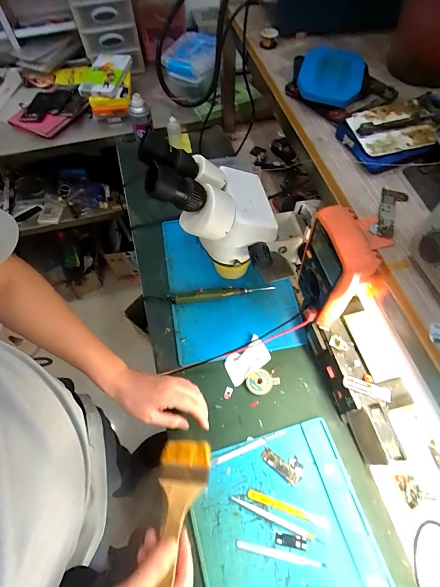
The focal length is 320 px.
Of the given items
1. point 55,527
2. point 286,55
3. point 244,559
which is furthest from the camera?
point 286,55

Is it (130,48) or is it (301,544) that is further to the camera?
(130,48)

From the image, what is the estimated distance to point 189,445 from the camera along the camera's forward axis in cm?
44.2

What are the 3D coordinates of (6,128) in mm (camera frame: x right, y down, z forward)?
(-571, -443, 865)

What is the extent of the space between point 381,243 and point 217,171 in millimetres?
242

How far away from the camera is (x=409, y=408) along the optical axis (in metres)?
0.55

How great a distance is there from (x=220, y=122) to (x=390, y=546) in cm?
98.0

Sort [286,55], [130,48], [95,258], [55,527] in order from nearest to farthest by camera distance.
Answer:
1. [55,527]
2. [286,55]
3. [130,48]
4. [95,258]

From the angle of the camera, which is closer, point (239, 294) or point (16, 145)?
point (239, 294)

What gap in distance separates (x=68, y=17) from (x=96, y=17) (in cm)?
15.6

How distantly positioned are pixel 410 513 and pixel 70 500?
0.47 m

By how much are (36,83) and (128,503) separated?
4.577ft

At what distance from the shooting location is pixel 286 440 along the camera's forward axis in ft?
1.74

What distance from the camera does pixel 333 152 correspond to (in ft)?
1.43

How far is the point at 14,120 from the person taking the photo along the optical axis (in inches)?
33.79

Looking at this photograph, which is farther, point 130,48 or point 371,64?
point 130,48

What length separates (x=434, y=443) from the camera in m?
0.52

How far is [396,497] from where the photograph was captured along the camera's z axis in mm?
492

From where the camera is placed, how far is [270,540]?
46.7cm

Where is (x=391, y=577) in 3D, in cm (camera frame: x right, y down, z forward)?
(23.5, 39.0, 44.4)

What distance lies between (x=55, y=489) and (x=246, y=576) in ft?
1.05

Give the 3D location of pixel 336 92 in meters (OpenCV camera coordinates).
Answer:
(0.192, -0.331, 0.532)

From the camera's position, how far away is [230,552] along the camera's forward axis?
0.46 metres
